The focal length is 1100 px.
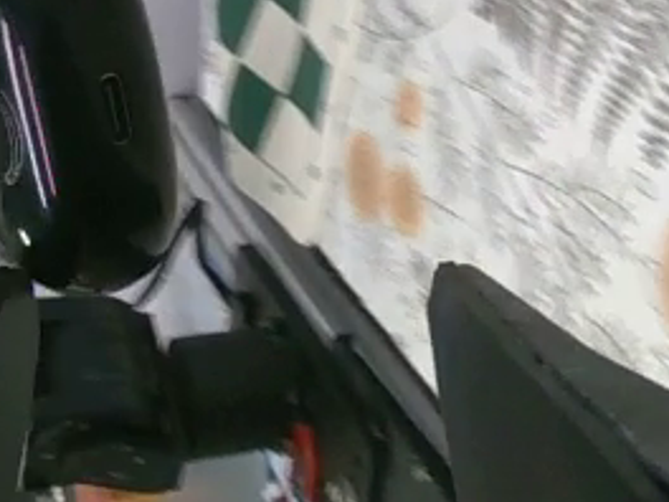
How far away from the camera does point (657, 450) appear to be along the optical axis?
0.282 feet

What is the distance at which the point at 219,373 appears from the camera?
535mm

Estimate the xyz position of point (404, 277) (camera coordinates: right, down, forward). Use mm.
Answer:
(27, 10, 449)

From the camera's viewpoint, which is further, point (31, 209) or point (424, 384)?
point (424, 384)

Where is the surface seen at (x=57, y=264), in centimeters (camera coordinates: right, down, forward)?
(-3.5, 0.2, 13.5)

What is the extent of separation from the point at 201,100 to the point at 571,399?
0.70 metres

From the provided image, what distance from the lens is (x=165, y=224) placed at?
5.40 inches

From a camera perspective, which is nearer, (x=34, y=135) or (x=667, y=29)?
(x=34, y=135)

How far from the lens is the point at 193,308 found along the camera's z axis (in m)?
0.75

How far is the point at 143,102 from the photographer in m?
0.13

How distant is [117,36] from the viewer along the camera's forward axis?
0.423 feet

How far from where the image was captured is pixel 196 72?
79.6 centimetres

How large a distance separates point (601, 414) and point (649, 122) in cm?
21.7

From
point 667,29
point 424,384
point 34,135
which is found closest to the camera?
point 34,135

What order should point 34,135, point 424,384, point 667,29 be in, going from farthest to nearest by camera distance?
point 424,384, point 667,29, point 34,135

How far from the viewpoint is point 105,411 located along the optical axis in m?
0.49

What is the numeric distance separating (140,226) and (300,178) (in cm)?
40.7

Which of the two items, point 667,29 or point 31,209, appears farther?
point 667,29

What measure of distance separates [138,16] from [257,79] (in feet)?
1.42

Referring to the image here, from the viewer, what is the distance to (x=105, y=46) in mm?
128

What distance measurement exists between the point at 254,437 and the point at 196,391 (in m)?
0.04

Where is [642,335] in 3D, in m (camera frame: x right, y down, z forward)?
(0.083, 0.023, 0.312)

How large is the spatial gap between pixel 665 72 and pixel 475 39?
0.10 meters
